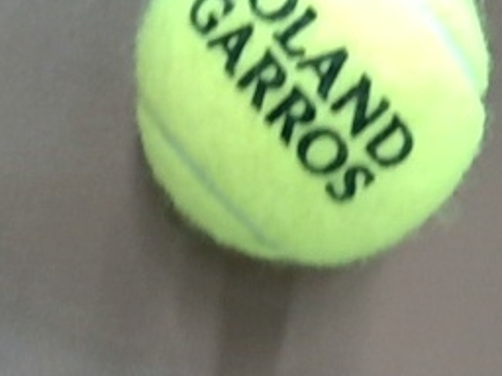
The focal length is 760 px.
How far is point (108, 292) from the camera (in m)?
0.179
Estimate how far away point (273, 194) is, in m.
0.131
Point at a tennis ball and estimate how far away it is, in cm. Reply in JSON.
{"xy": [312, 57], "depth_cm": 12.1}
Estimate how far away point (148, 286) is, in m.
0.181
